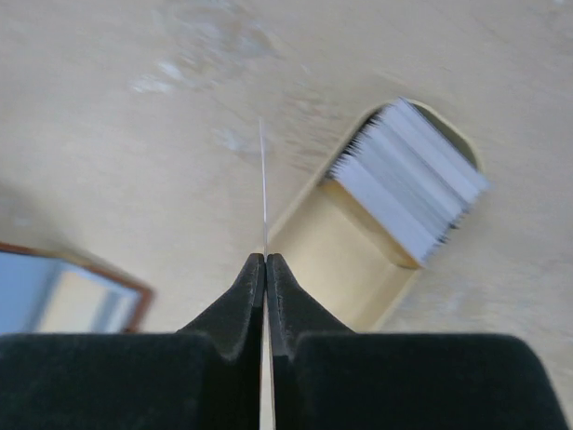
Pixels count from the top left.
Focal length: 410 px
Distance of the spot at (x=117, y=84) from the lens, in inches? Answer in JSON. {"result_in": 12.4}
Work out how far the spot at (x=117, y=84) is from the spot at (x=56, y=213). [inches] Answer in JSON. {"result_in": 4.5}
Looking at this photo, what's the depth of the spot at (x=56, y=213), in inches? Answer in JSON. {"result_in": 12.5}
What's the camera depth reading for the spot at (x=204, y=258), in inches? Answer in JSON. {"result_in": 12.7}
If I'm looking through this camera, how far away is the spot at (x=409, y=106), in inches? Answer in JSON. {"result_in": 10.6}
